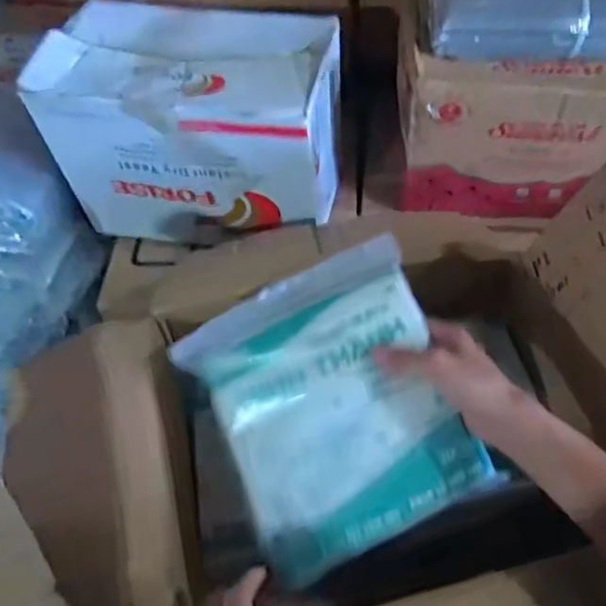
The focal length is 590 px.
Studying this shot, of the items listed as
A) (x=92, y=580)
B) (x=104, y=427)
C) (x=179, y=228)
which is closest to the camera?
(x=92, y=580)

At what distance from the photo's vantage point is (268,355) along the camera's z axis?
1.762 ft

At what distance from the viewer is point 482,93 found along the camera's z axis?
68.0 centimetres

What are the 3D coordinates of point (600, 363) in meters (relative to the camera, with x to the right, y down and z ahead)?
(0.274, 0.055, 0.514)

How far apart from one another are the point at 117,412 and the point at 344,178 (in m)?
0.519

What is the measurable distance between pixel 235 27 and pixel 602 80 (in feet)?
1.533

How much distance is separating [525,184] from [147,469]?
59.3 centimetres

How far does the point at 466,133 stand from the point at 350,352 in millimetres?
365

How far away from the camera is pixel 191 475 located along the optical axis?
0.650 meters

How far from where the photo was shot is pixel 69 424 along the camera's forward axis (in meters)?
0.547

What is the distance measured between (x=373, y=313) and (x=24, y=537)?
0.310 m

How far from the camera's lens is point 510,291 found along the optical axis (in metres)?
0.641

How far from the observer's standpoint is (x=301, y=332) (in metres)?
0.541

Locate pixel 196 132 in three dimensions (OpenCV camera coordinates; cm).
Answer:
(-12.0, -19.9, 68.8)

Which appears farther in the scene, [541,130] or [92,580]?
[541,130]

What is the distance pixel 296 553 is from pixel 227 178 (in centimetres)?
44.6

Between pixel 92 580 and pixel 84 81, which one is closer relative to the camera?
pixel 92 580

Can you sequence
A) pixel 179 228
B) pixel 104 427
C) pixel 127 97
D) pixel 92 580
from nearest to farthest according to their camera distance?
1. pixel 92 580
2. pixel 104 427
3. pixel 127 97
4. pixel 179 228

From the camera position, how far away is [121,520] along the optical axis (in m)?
0.494

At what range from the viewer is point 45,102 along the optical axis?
703 millimetres

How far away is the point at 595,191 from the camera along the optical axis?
527 millimetres

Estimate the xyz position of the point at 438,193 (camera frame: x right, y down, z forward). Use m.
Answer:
(0.199, -0.162, 0.833)

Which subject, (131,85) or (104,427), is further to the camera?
(131,85)
